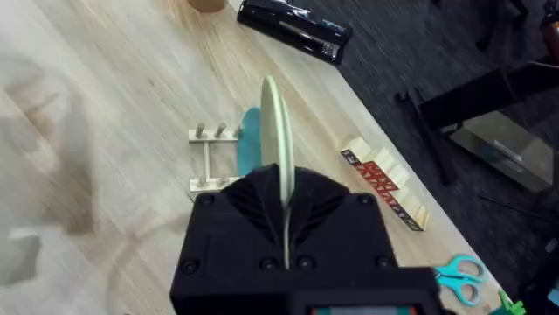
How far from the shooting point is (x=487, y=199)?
172.6 centimetres

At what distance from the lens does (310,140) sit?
503 millimetres

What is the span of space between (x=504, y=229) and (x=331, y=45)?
1758mm

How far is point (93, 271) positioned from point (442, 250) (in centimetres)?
52.3

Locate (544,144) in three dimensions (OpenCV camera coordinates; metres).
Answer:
(1.427, -0.044, 1.743)

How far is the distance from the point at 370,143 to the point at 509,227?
168.5cm

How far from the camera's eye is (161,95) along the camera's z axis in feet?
1.458

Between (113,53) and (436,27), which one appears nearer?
(113,53)

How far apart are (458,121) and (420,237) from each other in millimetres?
1086

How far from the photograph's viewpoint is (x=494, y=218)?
172.7cm

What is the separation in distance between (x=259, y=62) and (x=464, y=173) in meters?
1.598

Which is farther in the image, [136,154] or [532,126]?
[532,126]

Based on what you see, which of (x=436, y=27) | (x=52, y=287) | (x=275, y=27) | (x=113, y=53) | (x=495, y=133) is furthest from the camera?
(x=436, y=27)

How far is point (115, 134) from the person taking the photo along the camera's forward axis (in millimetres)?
418

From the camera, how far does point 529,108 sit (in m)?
1.973

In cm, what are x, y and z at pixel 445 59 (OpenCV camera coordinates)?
(92.5, -53.3, 182.9)

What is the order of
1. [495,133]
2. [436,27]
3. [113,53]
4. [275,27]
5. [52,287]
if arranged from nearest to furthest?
[52,287] < [113,53] < [275,27] < [495,133] < [436,27]

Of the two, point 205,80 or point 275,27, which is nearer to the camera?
point 205,80

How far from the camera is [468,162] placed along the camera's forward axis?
1738mm

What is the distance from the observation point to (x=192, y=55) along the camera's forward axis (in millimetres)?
469

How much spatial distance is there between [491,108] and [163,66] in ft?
4.177

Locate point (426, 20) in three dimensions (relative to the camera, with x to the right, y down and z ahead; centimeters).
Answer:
(82.3, -76.1, 183.5)

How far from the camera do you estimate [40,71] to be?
15.89 inches
